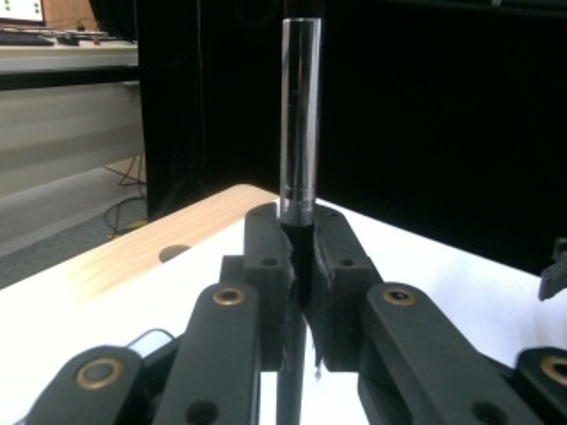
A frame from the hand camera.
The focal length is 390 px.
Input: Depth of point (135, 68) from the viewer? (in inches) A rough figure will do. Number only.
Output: 46
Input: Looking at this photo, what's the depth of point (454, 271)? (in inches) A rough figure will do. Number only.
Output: 20
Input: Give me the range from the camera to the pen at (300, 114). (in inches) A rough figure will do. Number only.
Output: 3
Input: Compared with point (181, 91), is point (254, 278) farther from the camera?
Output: Nope.
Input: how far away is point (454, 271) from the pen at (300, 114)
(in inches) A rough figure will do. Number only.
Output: 19
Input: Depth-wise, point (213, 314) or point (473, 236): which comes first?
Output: point (213, 314)
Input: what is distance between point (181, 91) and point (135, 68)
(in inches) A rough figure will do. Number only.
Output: 9
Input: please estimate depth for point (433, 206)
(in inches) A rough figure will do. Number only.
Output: 45
